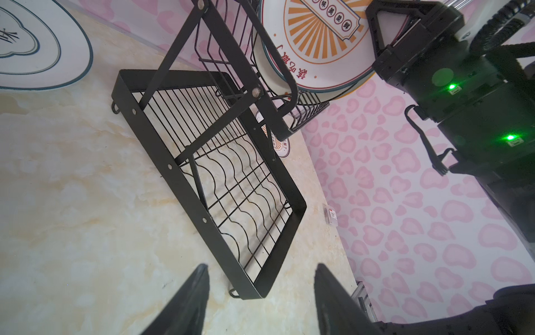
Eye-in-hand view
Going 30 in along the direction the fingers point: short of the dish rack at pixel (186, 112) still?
No.

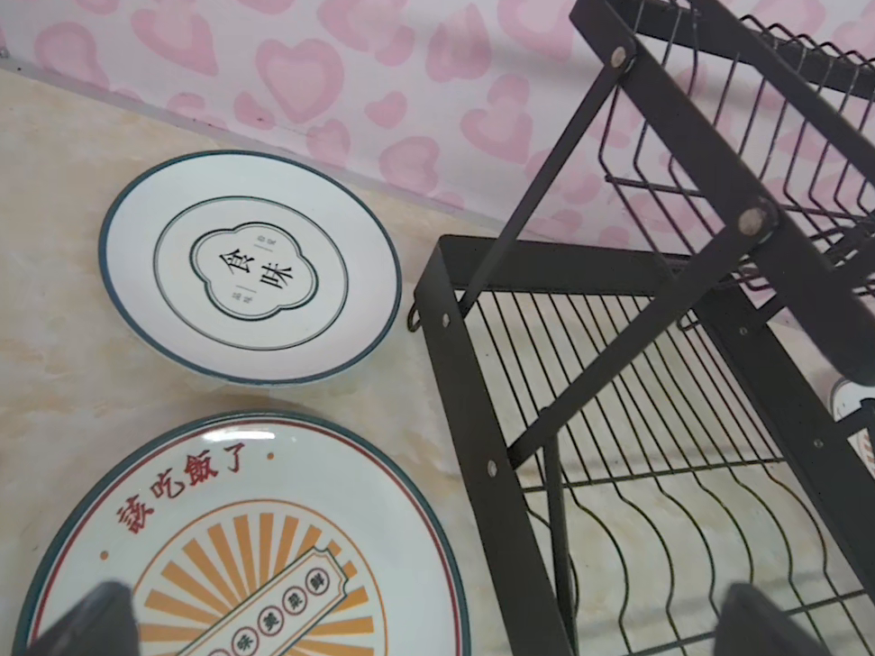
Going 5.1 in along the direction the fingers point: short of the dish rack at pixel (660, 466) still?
Yes.

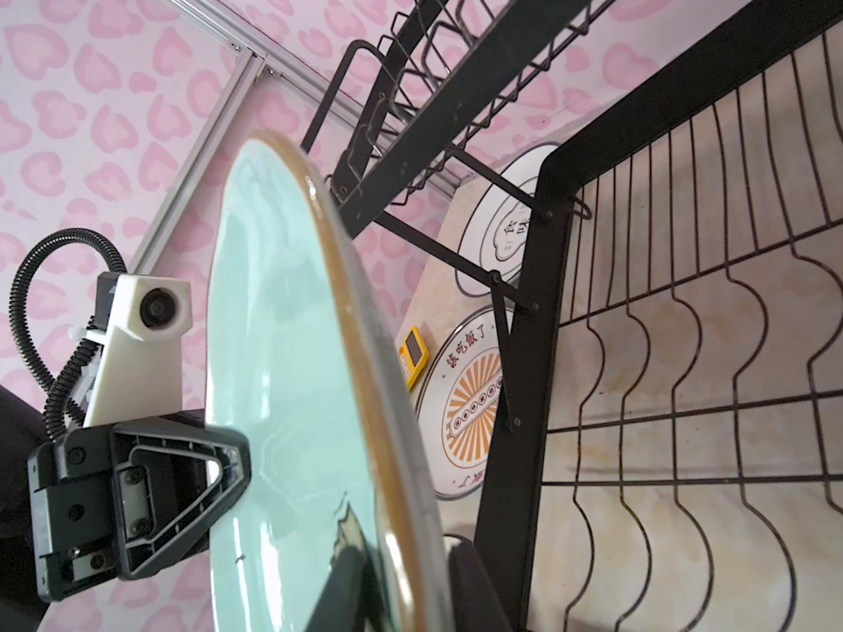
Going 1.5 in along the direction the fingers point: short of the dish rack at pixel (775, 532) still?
Yes.

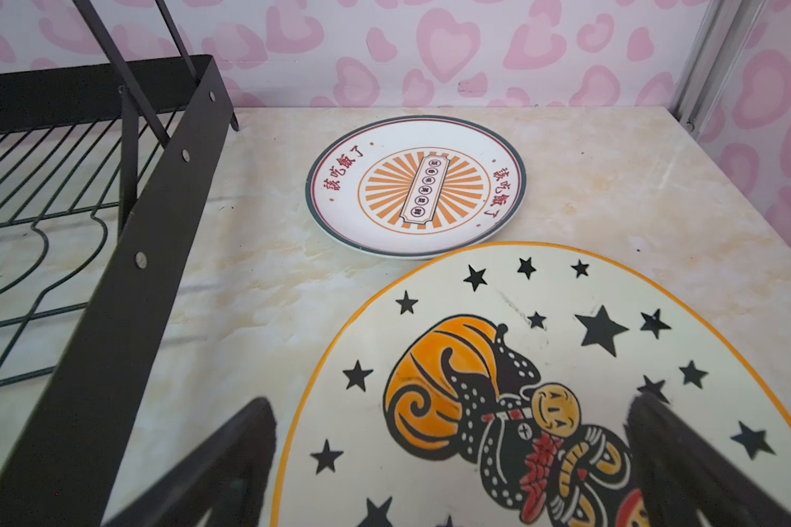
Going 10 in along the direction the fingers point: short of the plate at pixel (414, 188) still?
No.

